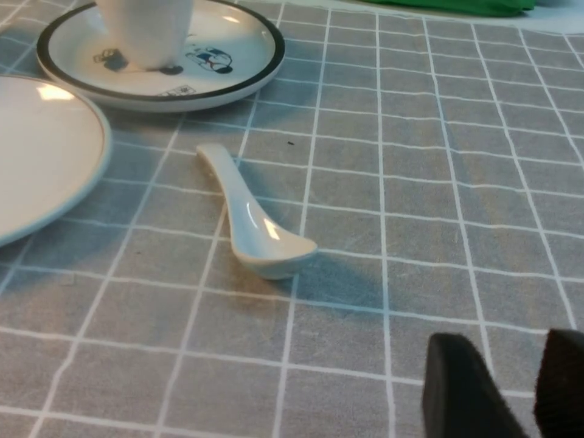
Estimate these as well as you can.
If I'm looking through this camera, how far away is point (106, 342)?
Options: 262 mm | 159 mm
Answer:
262 mm
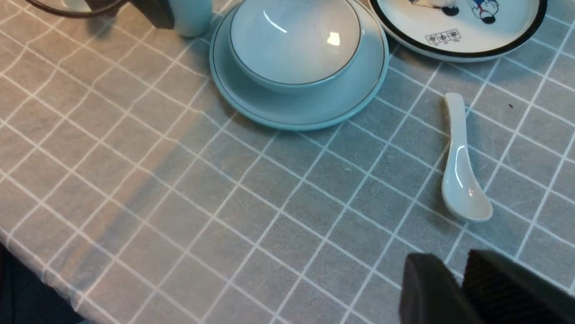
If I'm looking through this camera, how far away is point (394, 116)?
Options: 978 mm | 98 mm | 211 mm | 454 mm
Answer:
454 mm
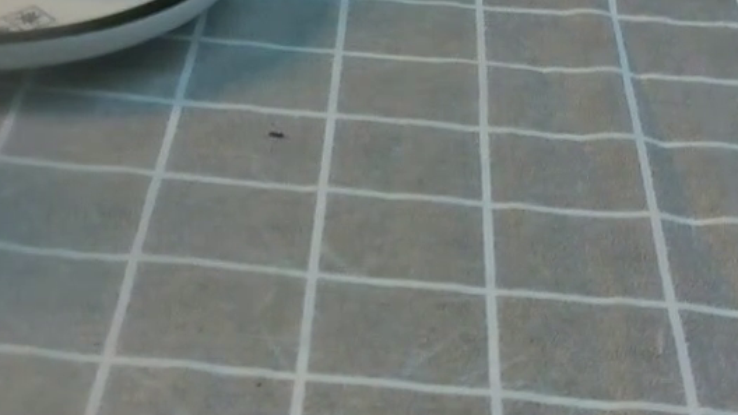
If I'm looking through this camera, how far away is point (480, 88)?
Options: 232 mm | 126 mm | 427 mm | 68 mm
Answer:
427 mm
